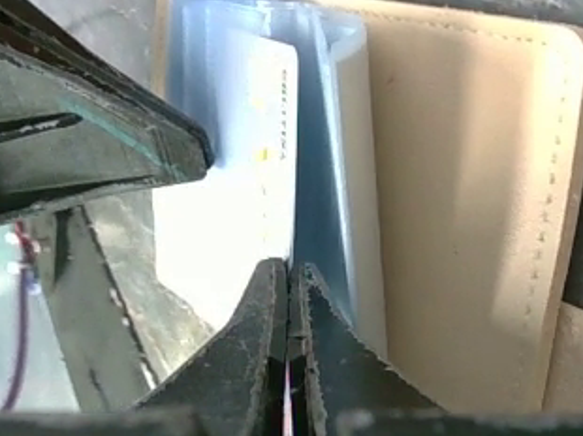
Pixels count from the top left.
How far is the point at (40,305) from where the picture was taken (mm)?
about 497 millimetres
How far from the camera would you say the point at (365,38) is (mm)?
about 133 millimetres
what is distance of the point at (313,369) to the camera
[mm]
about 92 millimetres
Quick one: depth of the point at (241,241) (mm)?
about 188 millimetres
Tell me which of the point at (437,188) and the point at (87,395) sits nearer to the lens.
the point at (437,188)
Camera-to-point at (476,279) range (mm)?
about 119 millimetres
